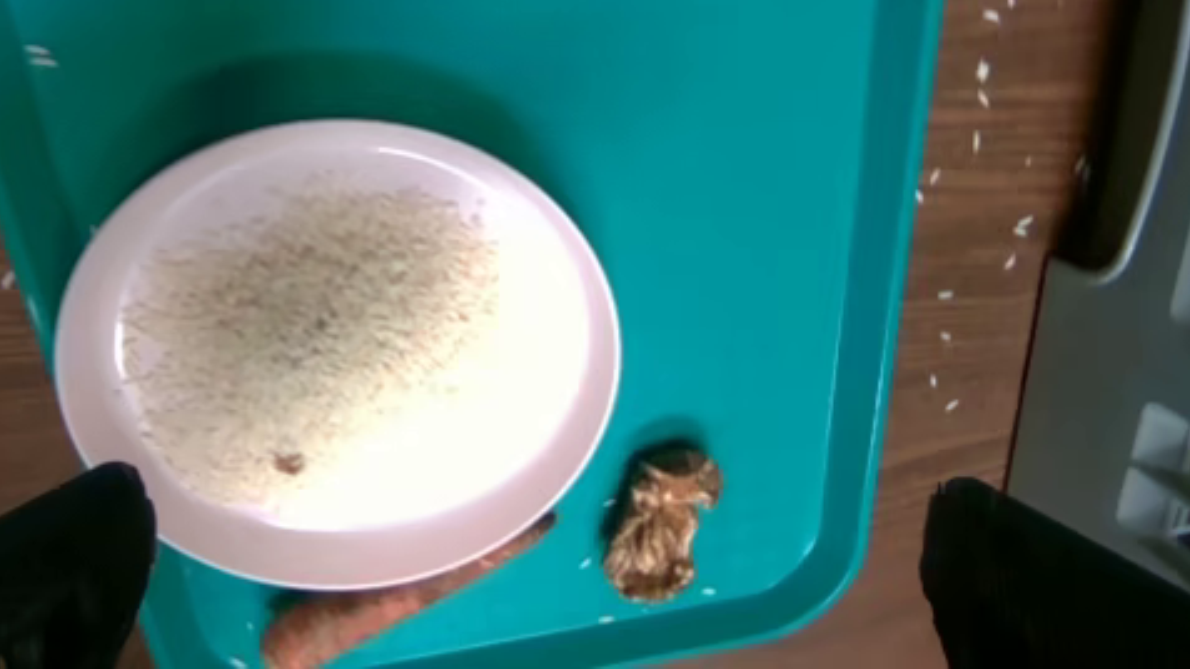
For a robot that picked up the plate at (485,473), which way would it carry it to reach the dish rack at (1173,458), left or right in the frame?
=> right
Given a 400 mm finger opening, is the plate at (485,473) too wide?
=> nope
